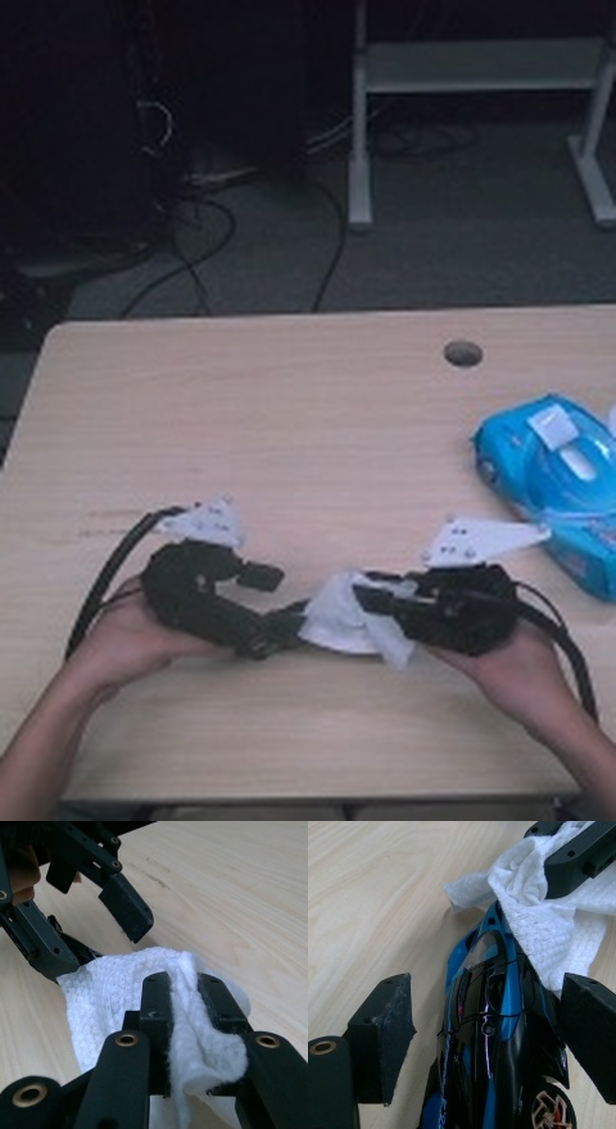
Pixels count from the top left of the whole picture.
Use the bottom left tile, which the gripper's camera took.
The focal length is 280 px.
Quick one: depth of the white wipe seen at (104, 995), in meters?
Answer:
0.120 meters
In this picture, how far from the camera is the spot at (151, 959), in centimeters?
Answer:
13.4 centimeters
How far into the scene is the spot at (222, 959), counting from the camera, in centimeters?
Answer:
23.1 centimeters
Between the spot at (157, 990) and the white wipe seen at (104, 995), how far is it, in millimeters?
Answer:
37 millimeters
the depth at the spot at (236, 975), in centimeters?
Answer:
21.7 centimeters
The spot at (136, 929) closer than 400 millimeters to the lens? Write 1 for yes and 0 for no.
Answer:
1
